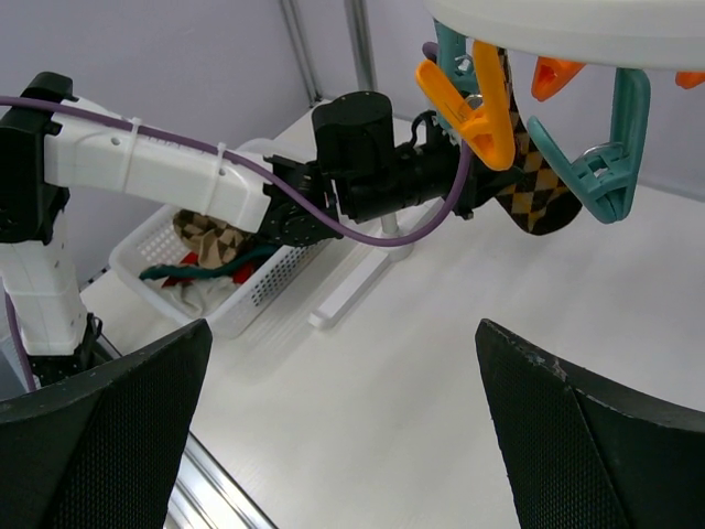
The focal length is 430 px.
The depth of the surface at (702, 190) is 25.2 in.
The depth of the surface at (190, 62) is 33.1 in.
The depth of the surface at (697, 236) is 23.5 in.
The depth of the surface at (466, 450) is 19.0 in.
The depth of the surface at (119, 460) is 3.5 in.
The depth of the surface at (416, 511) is 17.9 in.
